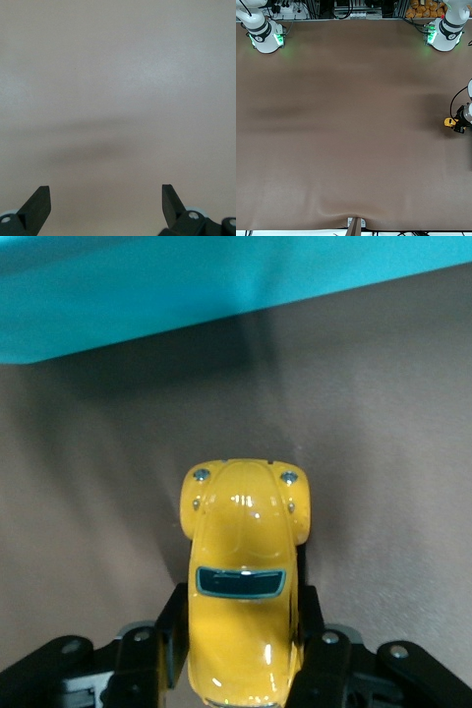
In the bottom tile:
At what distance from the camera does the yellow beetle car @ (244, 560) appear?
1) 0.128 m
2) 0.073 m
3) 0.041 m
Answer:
1
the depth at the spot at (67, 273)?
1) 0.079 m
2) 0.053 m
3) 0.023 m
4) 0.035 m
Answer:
1
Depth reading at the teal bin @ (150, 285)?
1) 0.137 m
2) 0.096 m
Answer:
2
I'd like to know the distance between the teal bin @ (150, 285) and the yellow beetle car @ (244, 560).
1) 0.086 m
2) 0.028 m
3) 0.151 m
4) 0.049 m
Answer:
1
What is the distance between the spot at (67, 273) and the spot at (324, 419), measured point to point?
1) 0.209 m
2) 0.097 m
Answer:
2
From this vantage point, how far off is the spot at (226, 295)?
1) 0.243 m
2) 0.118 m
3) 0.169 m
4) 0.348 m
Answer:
2
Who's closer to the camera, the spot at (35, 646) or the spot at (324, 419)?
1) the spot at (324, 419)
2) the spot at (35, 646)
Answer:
1
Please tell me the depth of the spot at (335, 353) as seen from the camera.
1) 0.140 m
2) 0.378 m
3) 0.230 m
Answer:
1
